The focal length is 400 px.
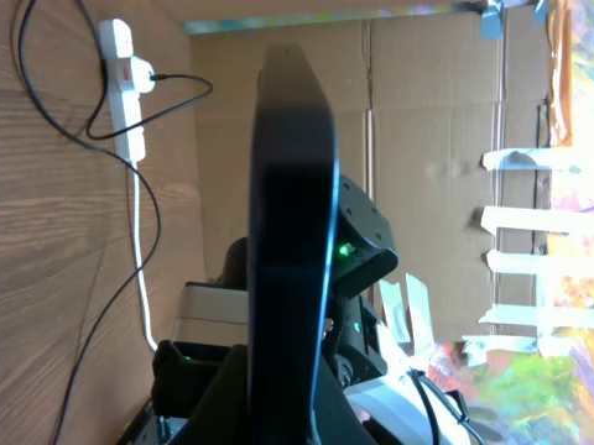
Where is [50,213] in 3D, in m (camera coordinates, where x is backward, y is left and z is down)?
(-0.435, 0.282, -0.011)

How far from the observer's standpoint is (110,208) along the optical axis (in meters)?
0.574

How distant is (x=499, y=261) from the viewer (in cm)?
105.6

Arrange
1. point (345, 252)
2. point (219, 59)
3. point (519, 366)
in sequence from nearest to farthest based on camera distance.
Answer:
point (345, 252) → point (219, 59) → point (519, 366)

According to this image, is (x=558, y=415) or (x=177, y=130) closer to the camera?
(x=177, y=130)

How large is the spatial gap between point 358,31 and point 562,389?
3.474 feet

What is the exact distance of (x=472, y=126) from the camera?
101.5 cm

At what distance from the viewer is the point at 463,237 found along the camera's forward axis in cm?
105.1

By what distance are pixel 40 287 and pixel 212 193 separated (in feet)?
2.174

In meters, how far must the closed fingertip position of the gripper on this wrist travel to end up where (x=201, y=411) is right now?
0.032

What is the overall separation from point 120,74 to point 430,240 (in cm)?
81.2

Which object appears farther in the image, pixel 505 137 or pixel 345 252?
pixel 505 137

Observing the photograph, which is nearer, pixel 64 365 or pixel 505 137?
pixel 64 365

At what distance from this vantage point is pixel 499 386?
110.5 centimetres

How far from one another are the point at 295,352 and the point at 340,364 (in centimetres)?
24.7

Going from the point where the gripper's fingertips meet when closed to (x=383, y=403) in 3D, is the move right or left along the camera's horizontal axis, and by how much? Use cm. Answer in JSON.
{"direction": "right", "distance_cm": 8.3}

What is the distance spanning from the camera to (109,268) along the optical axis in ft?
1.852

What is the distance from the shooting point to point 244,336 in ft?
0.520

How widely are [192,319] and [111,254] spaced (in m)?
0.473

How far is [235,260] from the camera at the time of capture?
0.297m

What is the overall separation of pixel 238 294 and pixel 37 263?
13.91 inches

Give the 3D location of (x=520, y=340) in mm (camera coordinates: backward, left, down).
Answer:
(-1084, -574, 306)

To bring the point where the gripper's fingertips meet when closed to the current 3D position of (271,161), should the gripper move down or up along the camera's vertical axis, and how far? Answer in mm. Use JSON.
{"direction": "up", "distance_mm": 41}

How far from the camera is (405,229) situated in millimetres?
1052

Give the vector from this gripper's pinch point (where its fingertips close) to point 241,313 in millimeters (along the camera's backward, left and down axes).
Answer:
(-69, 14, 3)

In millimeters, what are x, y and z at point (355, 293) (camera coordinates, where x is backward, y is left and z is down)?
(-276, -39, 48)

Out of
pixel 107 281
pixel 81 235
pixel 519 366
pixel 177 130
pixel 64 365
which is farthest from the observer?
pixel 519 366
